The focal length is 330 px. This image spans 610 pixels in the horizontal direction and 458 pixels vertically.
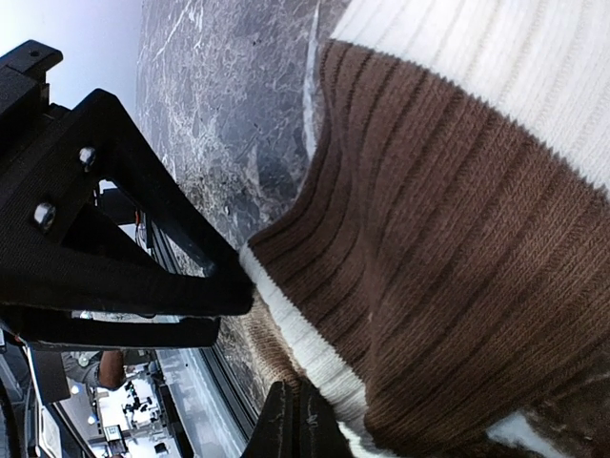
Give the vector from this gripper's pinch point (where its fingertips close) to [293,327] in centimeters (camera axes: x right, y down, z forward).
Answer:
(-0.1, -2.6, -1.1)

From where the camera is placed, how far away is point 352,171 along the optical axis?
0.238 feet

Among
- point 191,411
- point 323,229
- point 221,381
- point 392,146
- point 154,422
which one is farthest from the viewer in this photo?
point 154,422

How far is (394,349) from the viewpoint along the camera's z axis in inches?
2.37

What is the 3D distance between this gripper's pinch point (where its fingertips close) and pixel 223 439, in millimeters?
204

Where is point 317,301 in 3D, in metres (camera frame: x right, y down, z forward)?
(0.005, 0.017, 0.078)

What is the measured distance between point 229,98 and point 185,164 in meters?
0.095

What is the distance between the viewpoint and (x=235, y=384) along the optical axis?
0.590ft

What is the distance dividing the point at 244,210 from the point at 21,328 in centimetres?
10.0

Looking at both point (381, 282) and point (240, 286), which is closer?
point (381, 282)

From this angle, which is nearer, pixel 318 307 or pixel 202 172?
pixel 318 307

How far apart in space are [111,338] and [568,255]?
13.0 cm

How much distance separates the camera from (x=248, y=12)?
10.9 cm

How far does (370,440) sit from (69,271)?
0.263ft

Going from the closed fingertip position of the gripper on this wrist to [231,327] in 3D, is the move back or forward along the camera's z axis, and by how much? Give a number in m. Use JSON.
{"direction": "forward", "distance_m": 0.075}

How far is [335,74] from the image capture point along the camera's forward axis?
2.85 inches

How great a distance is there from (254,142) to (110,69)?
0.638 meters

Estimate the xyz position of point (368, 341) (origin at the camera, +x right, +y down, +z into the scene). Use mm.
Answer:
(17, 26, 71)

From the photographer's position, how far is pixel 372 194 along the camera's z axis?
6.8 centimetres

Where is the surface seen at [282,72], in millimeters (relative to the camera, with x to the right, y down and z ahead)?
(-4, -49, 94)

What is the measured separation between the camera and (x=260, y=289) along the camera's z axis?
0.091m

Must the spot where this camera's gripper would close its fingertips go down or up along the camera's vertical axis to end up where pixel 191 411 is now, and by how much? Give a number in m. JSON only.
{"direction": "down", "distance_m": 0.205}

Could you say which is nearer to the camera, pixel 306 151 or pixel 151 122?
pixel 306 151

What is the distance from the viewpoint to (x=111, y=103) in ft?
0.271

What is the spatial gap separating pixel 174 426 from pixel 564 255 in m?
0.837

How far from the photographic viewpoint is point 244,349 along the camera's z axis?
0.513 ft

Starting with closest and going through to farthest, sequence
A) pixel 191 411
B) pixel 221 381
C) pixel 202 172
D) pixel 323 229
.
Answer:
pixel 323 229 < pixel 202 172 < pixel 221 381 < pixel 191 411
